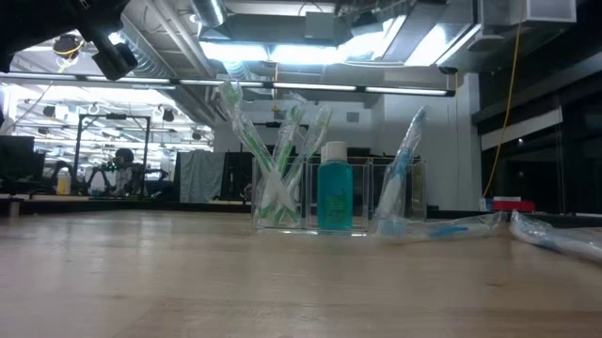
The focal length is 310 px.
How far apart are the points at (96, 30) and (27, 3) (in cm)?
6.8
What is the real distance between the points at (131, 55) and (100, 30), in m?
0.066
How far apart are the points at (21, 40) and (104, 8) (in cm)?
11.5
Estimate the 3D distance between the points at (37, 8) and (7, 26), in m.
0.046
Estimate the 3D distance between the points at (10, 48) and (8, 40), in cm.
1.5
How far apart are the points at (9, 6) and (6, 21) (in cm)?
1.9
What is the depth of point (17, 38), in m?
0.347
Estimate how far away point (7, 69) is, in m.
0.369
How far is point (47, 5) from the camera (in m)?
0.322
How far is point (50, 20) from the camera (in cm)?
33.3
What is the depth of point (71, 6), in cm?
33.6
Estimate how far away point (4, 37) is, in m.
0.344
